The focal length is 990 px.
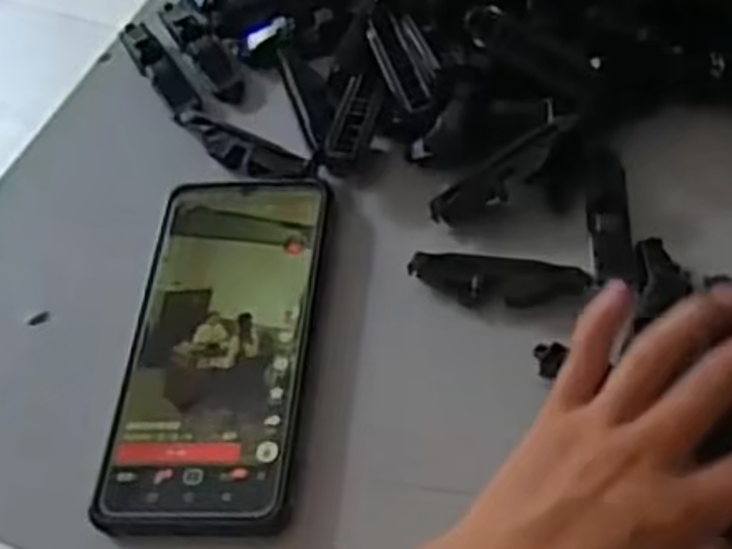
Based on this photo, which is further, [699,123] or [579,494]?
[699,123]

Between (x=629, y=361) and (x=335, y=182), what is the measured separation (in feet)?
0.656

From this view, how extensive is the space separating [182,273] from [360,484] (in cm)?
12.9

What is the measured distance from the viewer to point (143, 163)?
519 millimetres

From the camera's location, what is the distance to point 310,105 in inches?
20.21

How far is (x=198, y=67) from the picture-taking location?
0.548m

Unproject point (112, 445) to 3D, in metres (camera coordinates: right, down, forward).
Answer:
(-0.104, 0.071, 0.433)

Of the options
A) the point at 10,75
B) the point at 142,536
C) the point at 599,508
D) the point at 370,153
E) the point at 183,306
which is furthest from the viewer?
the point at 10,75

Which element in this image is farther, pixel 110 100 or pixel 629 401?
pixel 110 100

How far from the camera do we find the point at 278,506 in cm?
40.8

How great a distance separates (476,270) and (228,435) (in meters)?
0.126

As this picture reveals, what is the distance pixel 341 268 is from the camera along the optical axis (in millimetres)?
465

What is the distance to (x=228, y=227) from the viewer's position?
47.8 cm

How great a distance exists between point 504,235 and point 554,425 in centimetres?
13.8

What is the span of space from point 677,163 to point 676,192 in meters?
0.017

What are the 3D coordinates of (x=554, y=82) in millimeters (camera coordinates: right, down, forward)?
(90, -92, 465)

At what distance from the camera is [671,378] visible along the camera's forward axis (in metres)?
0.331

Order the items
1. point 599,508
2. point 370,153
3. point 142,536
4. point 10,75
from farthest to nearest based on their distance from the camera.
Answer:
point 10,75
point 370,153
point 142,536
point 599,508

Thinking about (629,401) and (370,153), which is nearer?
(629,401)

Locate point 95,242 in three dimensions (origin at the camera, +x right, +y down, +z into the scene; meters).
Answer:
(-0.129, -0.016, 0.504)

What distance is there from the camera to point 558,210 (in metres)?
0.467

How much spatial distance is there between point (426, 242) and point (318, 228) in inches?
2.01

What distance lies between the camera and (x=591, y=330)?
0.359 meters
